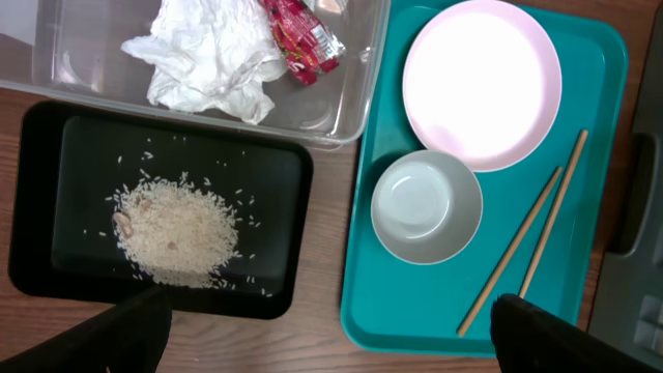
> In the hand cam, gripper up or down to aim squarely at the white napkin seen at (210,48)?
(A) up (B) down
A
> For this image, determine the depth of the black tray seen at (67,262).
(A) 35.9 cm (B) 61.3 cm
A
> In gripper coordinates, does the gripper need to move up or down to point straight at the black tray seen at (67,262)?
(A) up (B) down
B
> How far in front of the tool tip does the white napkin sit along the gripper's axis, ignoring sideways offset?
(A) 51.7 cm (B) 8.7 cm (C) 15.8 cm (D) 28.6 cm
D
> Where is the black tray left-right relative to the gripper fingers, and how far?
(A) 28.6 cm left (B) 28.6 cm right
A
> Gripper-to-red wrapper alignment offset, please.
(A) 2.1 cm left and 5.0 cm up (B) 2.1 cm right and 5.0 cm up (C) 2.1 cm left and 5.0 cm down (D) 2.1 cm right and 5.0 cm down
A
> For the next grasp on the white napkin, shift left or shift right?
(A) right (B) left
B
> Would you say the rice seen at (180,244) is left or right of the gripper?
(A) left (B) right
A
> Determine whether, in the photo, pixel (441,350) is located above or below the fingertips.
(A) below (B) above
A
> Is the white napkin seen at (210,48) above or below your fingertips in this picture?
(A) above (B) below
A
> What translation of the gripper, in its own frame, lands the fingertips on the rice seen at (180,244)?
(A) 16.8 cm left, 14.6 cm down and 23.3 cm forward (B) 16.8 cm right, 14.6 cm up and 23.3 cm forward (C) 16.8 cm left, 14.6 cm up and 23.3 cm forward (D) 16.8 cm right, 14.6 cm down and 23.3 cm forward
A
